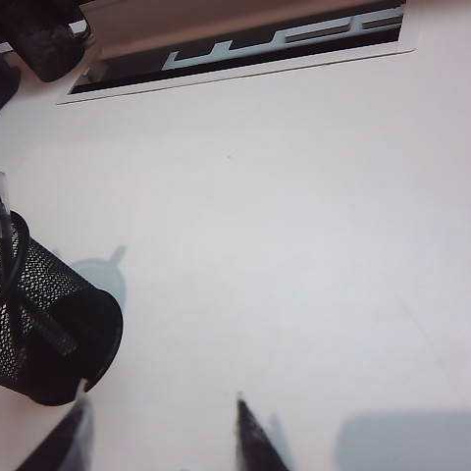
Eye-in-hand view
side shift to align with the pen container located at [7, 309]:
9.2cm to the left.
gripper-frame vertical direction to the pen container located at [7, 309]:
Down.
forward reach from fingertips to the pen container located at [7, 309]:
10.8cm.
